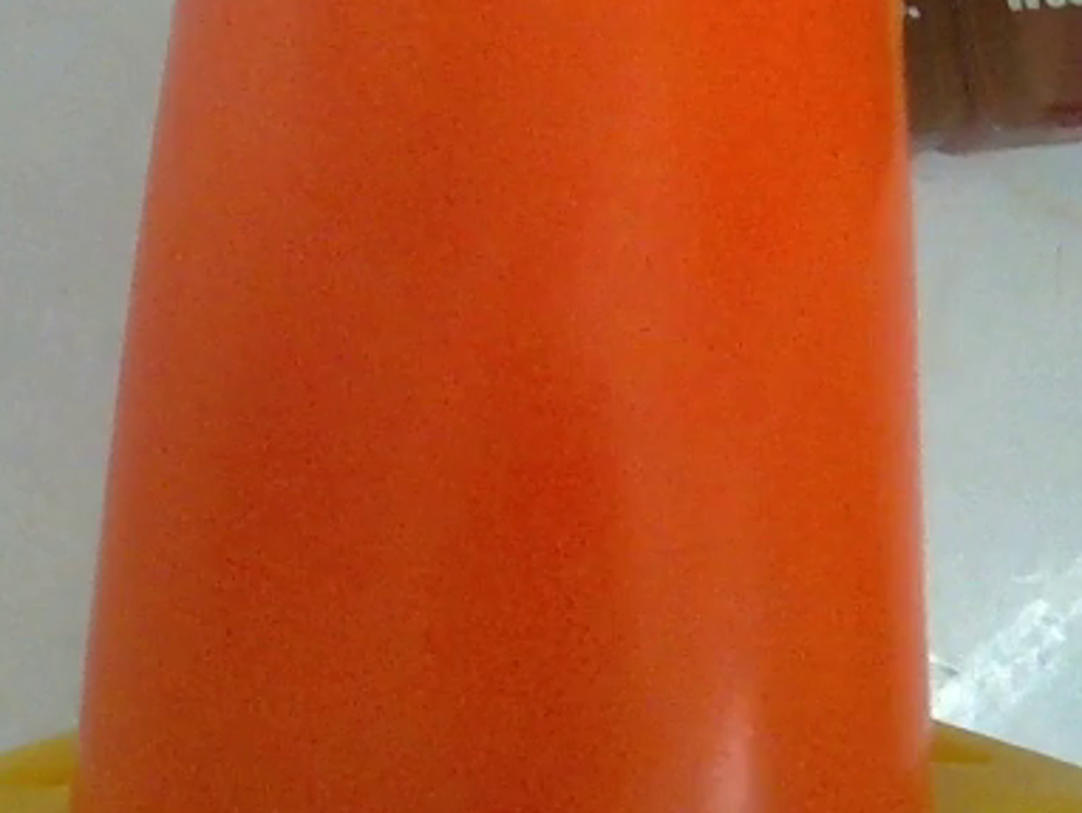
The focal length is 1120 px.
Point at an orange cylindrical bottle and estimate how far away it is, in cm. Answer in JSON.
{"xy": [505, 715], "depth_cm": 5.4}
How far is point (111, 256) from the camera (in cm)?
15.1
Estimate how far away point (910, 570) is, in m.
0.067
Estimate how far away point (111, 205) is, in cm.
15.2
